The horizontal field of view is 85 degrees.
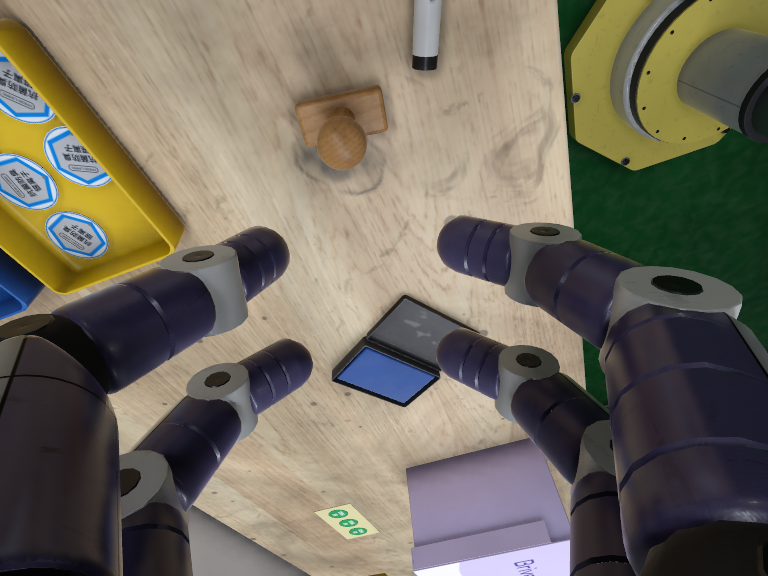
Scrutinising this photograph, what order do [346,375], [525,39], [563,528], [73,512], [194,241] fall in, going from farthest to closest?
[563,528] → [346,375] → [194,241] → [525,39] → [73,512]

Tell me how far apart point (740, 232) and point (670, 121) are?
747 millimetres

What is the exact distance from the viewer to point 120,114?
297 millimetres

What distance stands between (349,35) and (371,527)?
825mm

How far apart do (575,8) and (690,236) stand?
0.933 metres

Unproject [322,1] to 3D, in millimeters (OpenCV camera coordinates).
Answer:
(-39, -181, 263)

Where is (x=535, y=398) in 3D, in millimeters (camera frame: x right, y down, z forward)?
(60, 44, 165)

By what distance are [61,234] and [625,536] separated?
428mm

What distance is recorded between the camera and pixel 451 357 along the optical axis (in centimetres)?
20.1

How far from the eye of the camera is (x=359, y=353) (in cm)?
46.2

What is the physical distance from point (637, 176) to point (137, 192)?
1441 mm

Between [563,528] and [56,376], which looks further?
[563,528]

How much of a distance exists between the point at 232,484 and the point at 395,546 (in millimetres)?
421

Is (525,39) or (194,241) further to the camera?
(194,241)

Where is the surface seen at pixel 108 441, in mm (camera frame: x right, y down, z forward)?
(-54, 30, 82)

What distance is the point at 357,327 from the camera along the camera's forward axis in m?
0.453

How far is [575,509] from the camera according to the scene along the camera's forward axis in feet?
0.419

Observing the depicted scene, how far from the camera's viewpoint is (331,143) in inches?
9.71

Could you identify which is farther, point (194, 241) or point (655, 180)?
point (655, 180)

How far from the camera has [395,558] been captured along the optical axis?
93.4 centimetres

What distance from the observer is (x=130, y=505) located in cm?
12.4

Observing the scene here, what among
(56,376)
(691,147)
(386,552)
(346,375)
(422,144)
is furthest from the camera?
(691,147)

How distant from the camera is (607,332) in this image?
0.121m
